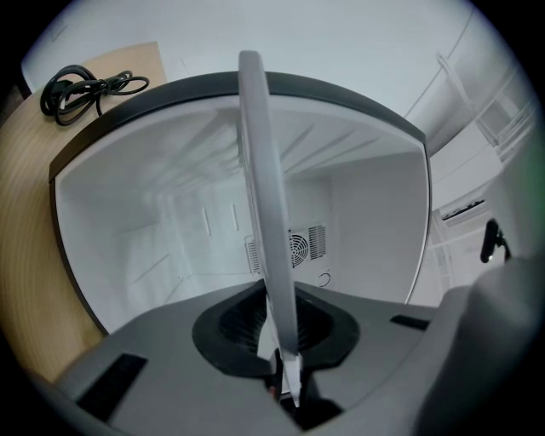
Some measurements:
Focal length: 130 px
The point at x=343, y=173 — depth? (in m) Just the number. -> 0.224
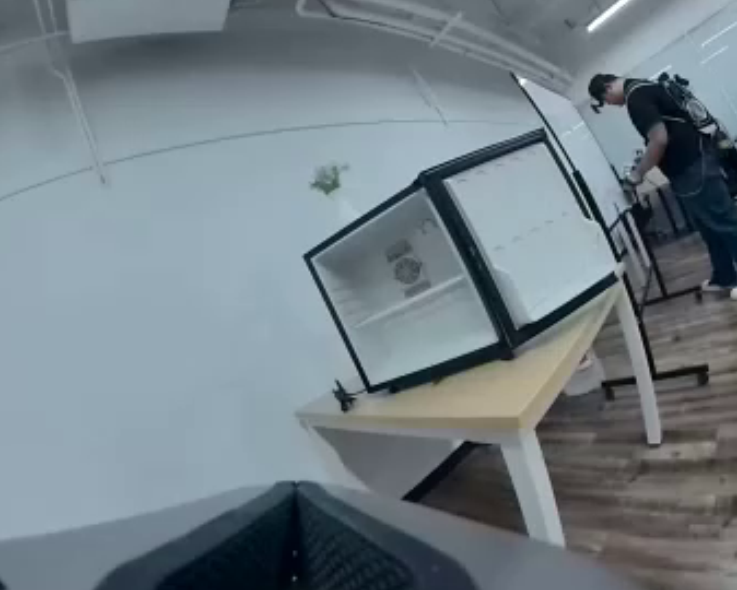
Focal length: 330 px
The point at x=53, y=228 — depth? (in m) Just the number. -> 1.036
